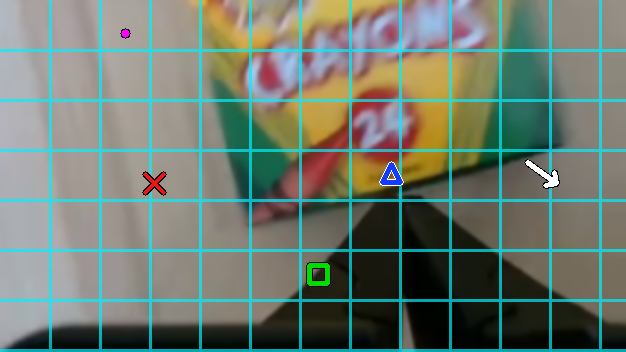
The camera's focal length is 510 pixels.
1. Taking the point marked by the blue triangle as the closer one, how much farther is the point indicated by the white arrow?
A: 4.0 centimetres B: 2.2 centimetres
B
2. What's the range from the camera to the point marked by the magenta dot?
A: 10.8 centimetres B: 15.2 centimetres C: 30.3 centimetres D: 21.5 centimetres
B
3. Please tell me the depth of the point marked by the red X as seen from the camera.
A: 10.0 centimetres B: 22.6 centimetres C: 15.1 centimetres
C
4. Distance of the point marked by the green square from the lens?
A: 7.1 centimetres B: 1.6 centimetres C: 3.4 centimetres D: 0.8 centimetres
A
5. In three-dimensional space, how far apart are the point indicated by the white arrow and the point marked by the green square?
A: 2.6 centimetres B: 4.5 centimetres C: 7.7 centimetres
C
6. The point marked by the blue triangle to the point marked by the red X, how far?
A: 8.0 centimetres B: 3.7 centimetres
A
